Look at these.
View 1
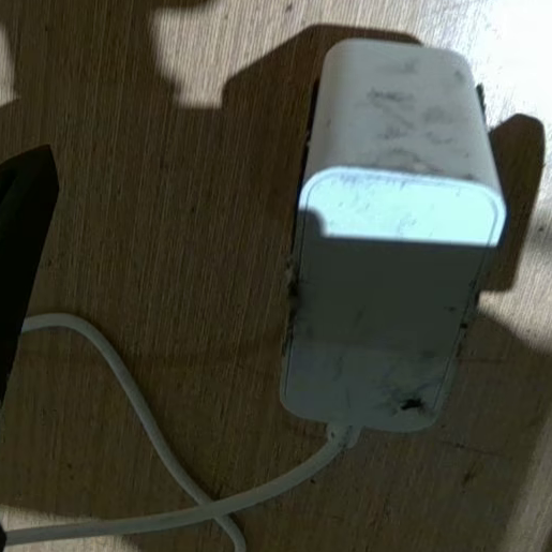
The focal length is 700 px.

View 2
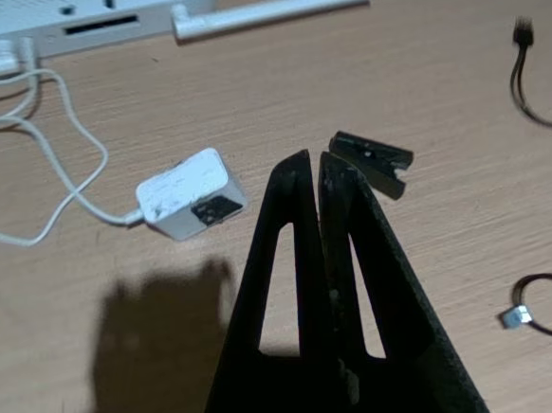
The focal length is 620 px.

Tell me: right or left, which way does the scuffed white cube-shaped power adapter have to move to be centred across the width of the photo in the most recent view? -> right
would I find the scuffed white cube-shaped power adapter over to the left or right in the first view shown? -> right
